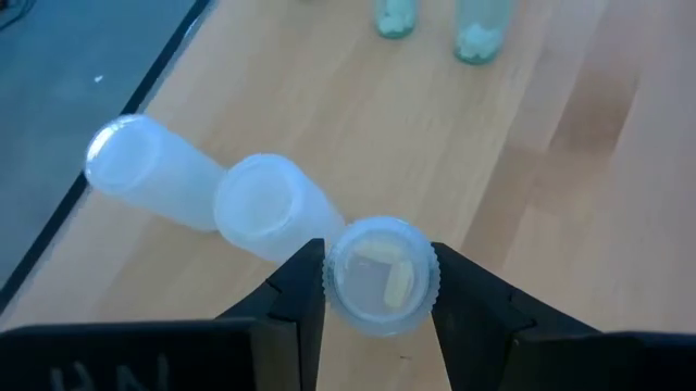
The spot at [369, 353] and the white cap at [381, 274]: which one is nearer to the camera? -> the white cap at [381, 274]
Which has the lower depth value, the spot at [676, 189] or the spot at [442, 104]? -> the spot at [442, 104]
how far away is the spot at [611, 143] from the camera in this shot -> 29 cm
